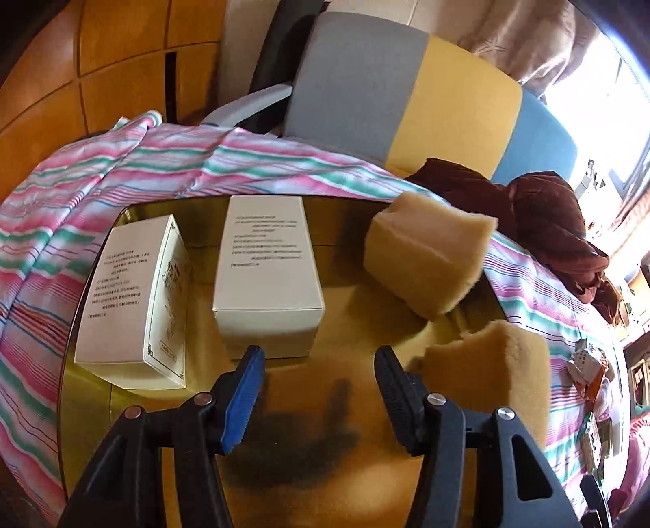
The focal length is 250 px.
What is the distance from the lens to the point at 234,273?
0.377 feet

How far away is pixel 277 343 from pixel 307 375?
3.3cm

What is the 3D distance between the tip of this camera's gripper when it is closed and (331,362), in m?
0.032

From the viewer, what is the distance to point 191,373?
0.439ft

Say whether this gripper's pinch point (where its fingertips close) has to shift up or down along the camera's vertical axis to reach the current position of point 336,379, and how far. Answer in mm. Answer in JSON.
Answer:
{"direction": "down", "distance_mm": 26}

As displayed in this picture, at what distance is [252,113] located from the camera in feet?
1.658

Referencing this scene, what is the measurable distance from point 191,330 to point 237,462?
3.57 inches

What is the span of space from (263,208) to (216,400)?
11.8cm

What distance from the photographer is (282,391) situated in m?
0.141

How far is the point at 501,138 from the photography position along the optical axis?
574 millimetres

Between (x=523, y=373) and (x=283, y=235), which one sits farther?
(x=283, y=235)

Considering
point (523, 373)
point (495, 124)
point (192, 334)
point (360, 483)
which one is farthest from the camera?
point (495, 124)

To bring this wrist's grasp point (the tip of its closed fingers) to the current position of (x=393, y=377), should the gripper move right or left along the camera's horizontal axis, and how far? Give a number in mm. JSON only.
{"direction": "right", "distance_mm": 29}

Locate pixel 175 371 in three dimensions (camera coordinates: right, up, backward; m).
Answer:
(-0.081, -0.049, -0.118)

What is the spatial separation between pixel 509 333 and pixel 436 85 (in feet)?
2.750

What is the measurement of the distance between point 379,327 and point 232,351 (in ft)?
0.346

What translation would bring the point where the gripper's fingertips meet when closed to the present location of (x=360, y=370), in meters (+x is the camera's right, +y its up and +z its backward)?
(0.028, -0.023, -0.028)

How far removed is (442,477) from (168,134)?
0.481m

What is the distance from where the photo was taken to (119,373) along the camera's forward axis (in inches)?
3.58

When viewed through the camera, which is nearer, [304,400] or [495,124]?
[304,400]

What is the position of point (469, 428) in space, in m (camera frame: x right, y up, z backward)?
(0.050, -0.048, -0.062)

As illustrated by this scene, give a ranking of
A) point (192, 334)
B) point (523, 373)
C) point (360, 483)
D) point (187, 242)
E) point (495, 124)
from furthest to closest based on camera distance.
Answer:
point (495, 124) > point (187, 242) > point (192, 334) > point (360, 483) > point (523, 373)

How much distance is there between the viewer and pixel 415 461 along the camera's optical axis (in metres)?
0.128

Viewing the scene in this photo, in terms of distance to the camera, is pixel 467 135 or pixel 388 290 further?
pixel 467 135

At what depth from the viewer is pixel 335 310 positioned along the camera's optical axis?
0.604 ft

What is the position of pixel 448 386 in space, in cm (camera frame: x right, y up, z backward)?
(7.4, -5.8, -12.0)

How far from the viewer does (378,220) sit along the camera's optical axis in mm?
152
